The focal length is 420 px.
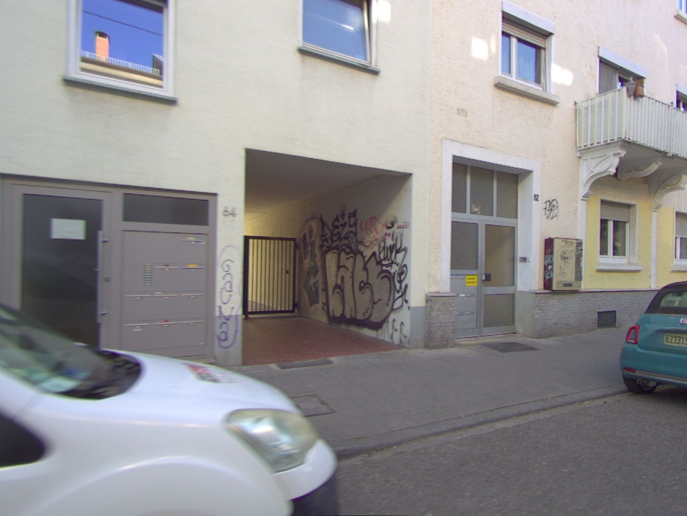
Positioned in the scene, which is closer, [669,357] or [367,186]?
[669,357]

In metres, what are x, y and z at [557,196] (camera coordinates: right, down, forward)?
(4.60, -1.26, 8.85)

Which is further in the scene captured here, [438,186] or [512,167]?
[512,167]

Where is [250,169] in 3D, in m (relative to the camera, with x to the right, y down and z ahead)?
(-1.68, -1.56, 7.86)

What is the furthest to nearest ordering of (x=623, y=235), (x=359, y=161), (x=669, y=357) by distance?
(x=623, y=235) > (x=359, y=161) > (x=669, y=357)

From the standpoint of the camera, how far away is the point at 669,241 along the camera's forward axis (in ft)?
36.5

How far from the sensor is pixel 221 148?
5574mm

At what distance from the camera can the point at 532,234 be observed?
8443 millimetres

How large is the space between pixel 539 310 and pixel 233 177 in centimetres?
637

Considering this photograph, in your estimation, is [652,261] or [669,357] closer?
[669,357]

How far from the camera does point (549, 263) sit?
27.7ft

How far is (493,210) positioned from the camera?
27.7ft

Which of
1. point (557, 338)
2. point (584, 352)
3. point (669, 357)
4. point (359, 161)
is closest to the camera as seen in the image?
point (669, 357)

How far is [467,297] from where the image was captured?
8.00m

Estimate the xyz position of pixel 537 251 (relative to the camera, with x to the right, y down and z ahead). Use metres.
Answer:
(4.03, -0.13, 8.55)

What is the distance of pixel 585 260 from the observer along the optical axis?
30.8 ft

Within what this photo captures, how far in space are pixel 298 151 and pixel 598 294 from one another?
7553 mm

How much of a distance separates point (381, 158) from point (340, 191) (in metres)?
2.54

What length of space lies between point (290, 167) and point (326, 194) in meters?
2.29

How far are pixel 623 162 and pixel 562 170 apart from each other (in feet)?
6.87

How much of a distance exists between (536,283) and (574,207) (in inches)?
78.4

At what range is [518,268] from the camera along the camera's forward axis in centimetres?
859

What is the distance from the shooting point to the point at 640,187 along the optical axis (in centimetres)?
1045
